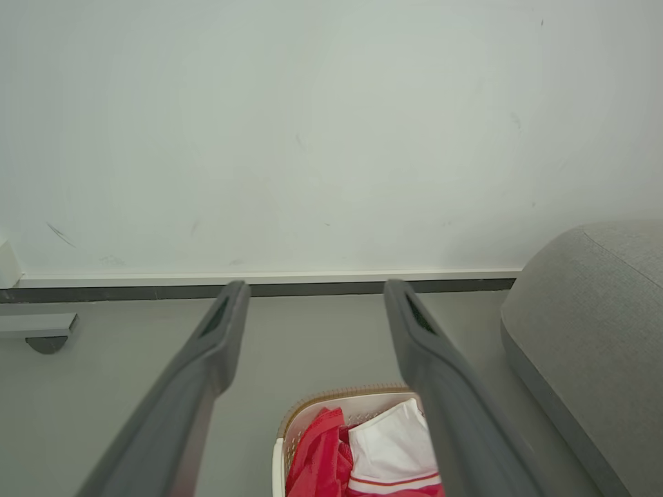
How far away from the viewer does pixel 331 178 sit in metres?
0.677

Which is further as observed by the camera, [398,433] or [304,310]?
[304,310]

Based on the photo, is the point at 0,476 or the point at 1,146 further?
the point at 1,146

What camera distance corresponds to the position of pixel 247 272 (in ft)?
2.481

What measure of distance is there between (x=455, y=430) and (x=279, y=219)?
0.660m

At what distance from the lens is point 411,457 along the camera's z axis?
41.1 centimetres

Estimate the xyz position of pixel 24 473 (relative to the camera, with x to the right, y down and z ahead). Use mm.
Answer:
(-440, 323, 422)

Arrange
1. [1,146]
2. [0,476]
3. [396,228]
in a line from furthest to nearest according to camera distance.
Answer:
[396,228] > [1,146] > [0,476]

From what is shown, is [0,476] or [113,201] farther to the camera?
[113,201]

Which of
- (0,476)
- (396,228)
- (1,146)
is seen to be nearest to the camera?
(0,476)

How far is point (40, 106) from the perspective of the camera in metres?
0.508

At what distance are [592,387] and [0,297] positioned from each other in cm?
108.5

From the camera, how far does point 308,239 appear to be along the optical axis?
743mm

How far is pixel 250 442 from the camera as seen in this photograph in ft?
1.676

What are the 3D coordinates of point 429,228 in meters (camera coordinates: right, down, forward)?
(0.224, -0.046, 0.788)

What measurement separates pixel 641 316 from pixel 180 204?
740 mm

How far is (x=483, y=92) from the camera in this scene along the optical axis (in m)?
0.642

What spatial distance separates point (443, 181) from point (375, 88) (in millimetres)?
248

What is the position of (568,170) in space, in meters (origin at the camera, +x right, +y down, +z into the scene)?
(0.524, -0.173, 0.774)

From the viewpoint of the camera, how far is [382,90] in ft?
1.989

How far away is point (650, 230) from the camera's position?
0.520 m

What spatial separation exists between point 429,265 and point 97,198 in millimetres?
737

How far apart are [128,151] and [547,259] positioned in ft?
2.438
